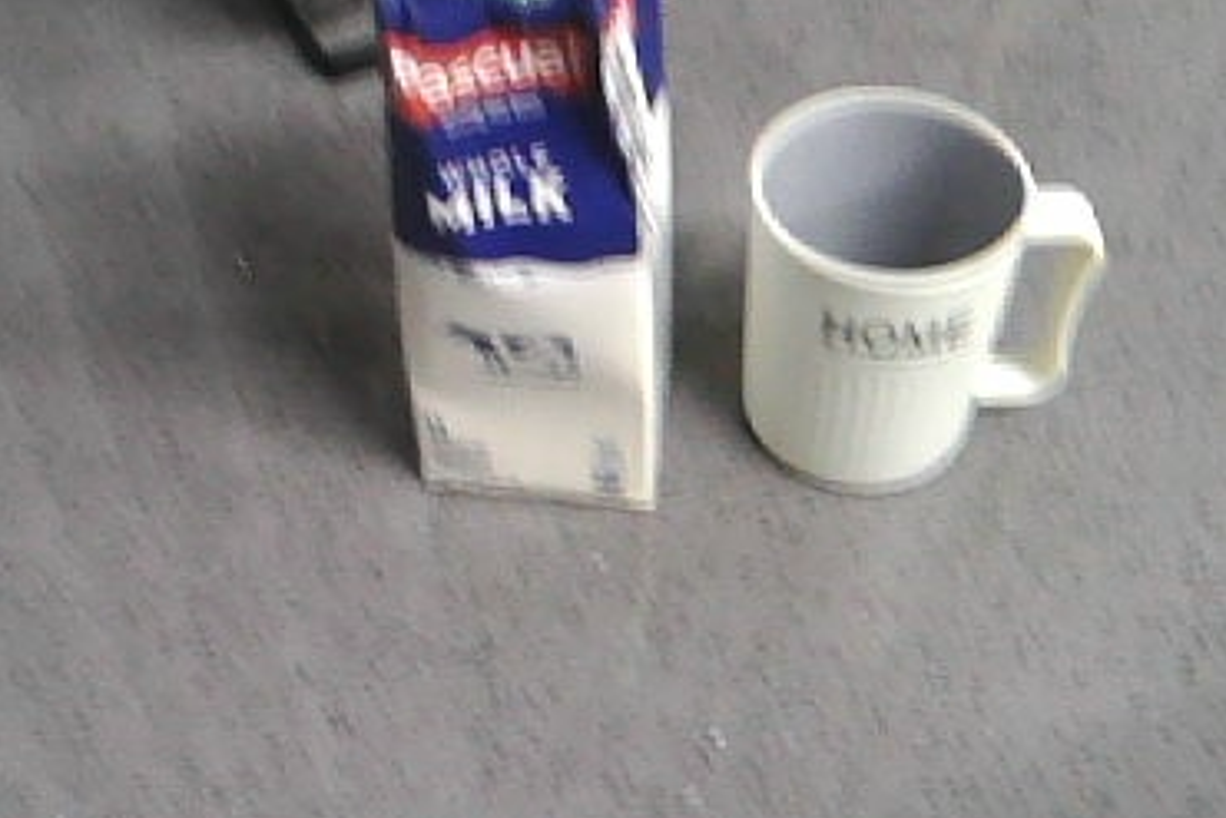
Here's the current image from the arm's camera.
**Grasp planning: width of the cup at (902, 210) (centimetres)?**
roughly 10.7 centimetres

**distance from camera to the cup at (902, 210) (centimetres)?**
roughly 52.1 centimetres

